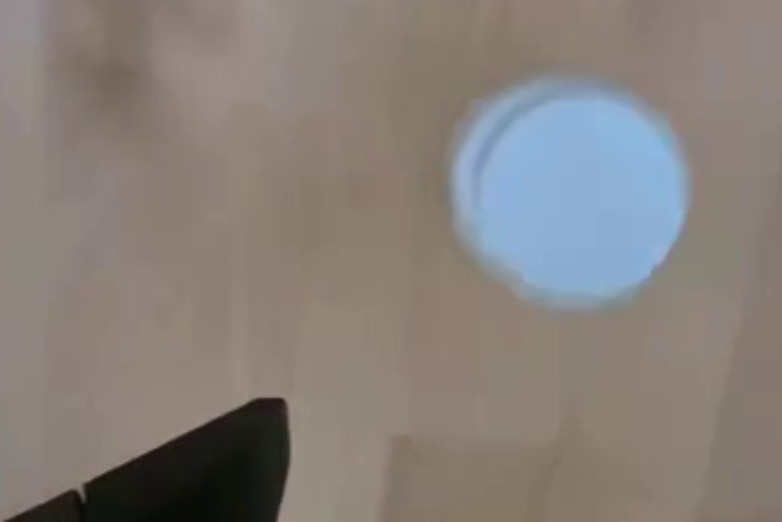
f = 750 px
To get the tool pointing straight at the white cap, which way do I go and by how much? Right 0.010 metres, up 0.030 metres
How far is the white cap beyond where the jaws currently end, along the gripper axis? 0.038 metres
